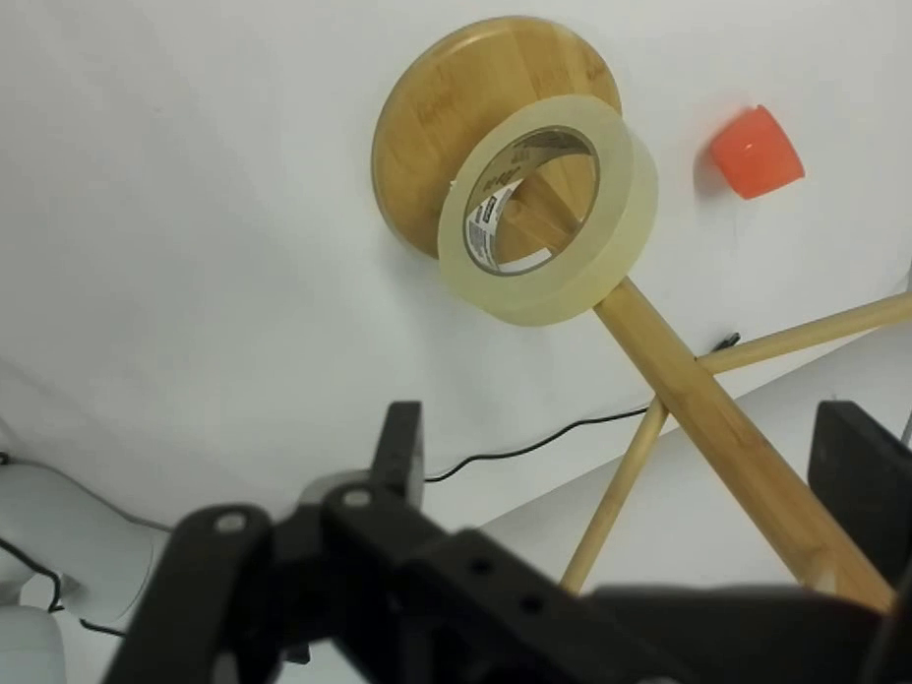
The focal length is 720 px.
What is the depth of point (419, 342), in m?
0.542
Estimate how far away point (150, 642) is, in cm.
8.5
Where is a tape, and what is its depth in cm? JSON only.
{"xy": [566, 125], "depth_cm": 35.2}
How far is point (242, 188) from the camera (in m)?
0.417
